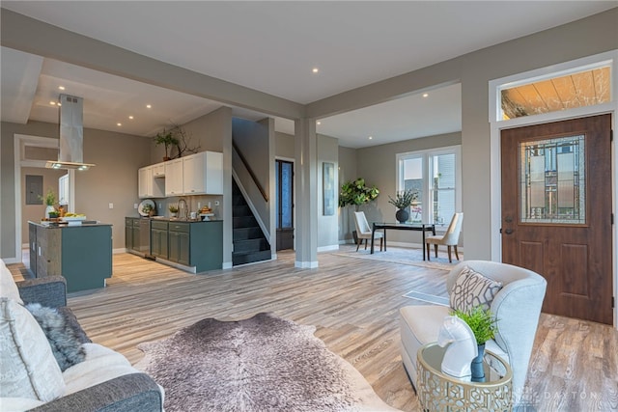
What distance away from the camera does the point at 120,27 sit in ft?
10.7

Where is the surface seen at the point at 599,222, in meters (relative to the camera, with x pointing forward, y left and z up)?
(3.07, -2.84, -0.16)

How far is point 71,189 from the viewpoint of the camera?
23.7 ft

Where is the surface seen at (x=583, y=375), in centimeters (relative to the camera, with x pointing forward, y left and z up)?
(214, -188, -116)

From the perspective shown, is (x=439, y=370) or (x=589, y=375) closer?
(x=439, y=370)

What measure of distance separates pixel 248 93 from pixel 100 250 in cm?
320

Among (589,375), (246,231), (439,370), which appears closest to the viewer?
(439,370)

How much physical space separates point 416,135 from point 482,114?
198 inches

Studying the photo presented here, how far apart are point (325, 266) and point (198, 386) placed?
13.6 feet

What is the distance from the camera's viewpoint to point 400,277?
16.7ft

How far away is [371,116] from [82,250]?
5.67 metres

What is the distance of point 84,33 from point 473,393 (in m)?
4.56

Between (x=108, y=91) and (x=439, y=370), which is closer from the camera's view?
(x=439, y=370)

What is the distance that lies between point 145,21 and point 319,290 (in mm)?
3717

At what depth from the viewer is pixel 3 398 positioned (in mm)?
882

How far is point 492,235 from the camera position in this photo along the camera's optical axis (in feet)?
12.0

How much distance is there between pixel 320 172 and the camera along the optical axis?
8516 mm

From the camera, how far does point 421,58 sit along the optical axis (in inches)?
157

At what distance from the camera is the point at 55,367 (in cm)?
107

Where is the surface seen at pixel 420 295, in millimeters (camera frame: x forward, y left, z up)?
(4059, -1445, -1163)

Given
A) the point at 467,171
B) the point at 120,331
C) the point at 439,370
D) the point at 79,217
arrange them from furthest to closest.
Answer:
the point at 79,217, the point at 467,171, the point at 120,331, the point at 439,370

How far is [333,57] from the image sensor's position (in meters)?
3.96

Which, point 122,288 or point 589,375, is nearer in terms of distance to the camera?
point 589,375
